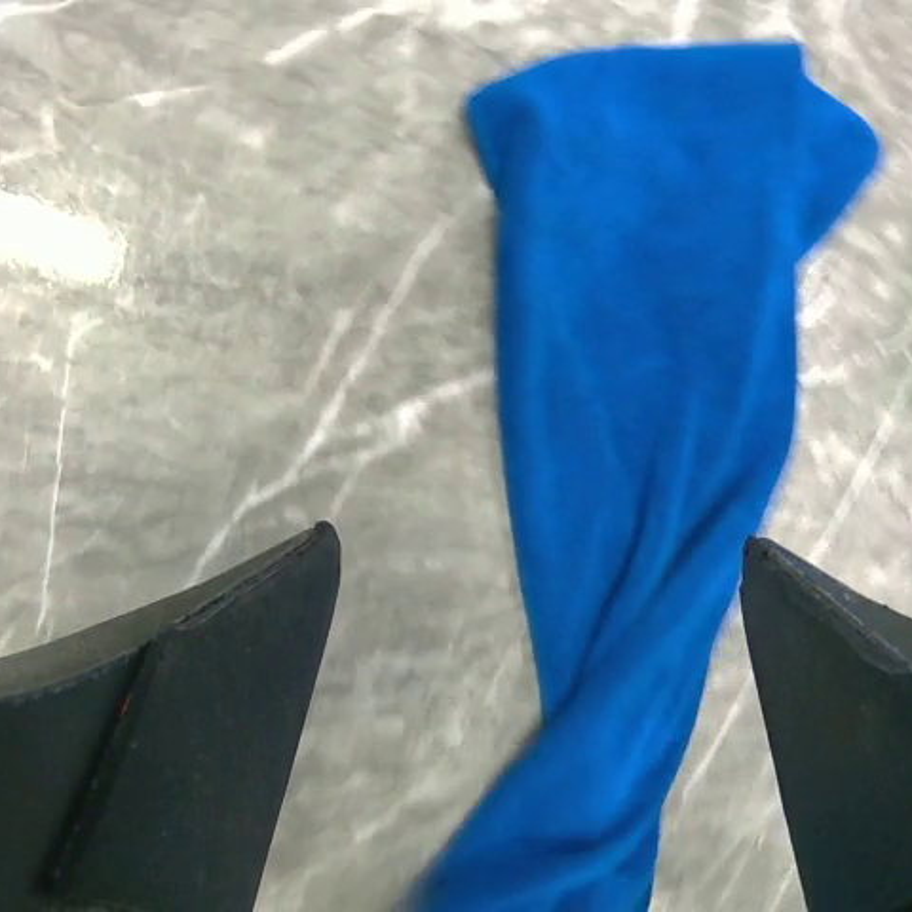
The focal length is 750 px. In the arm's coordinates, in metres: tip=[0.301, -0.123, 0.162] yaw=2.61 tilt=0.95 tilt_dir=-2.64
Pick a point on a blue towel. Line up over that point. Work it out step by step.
Blue towel: at (669, 179)
Spot straight below the gripper: (314, 472)
Offset right in the picture ≈ 0.163 m
Offset up in the picture ≈ 0.127 m
Picture right, in the arm's axes = (cos(yaw), sin(yaw)) = (cos(2.61), sin(2.61)) = (-0.862, 0.507)
Picture up, in the arm's axes = (-sin(yaw), cos(yaw)) = (-0.507, -0.862)
Move = offset right * picture right + offset up * picture up = 0.163 * (-0.862, 0.507) + 0.127 * (-0.507, -0.862) = (-0.205, -0.027) m
Goal = tip + move = (0.301, -0.123) + (-0.205, -0.027) = (0.096, -0.150) m
Distance to move = sqrt((-0.205)^2 + (-0.027)^2) = 0.207 m
Lined up to begin with (within 0.02 m)? 0.207 >= 0.02, so no
